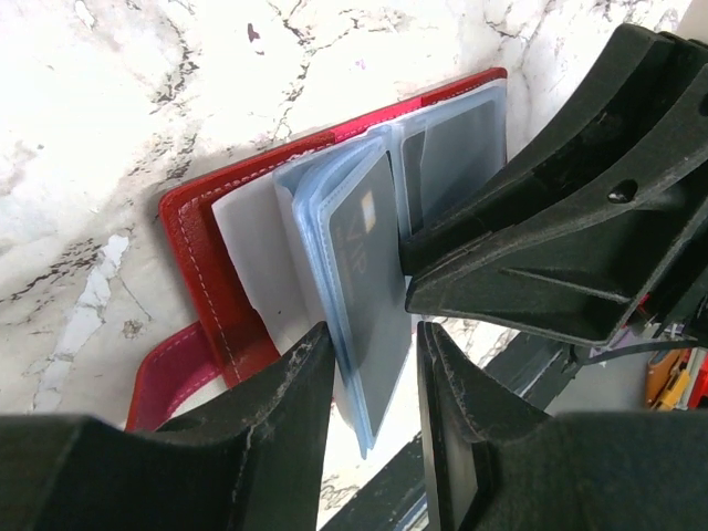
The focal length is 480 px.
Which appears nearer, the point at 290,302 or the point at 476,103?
the point at 290,302

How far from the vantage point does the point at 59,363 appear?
124mm

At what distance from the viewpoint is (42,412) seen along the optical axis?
125mm

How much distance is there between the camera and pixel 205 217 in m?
0.13

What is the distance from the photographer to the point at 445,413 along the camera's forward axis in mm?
80

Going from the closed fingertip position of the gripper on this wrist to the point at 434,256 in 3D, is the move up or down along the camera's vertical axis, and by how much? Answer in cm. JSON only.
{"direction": "up", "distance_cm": 2.4}

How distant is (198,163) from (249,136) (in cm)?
1.7

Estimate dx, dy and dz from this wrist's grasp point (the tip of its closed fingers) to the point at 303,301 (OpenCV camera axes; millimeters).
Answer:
(-24, -9, 10)

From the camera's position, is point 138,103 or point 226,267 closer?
point 138,103

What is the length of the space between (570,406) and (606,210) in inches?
14.94

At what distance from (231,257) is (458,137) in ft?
0.34

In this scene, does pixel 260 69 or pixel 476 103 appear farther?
pixel 476 103

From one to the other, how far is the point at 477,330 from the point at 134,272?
0.640 ft

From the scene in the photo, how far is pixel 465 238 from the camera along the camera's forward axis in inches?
7.04

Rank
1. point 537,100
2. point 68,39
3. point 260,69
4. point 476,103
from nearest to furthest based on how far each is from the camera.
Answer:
point 68,39
point 260,69
point 476,103
point 537,100

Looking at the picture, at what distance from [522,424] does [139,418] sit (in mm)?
104

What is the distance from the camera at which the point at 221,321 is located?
0.14 meters

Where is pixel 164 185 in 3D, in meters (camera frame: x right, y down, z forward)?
(-0.048, -0.020, 0.127)

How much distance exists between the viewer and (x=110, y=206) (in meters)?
0.12

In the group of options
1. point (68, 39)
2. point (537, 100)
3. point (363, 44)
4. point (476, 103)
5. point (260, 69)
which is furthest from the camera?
point (537, 100)

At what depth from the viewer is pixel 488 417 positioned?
7.3 cm

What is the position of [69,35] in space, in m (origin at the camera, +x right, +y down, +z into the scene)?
(-0.058, -0.047, 0.105)

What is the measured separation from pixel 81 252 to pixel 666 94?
0.18 m

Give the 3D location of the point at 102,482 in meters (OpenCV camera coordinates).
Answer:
(-0.019, 0.016, 0.037)

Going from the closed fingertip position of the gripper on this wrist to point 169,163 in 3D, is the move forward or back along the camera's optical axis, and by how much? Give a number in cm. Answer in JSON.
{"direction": "back", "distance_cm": 2.3}

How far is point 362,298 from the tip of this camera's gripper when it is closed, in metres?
0.01

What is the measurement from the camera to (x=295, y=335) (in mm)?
164
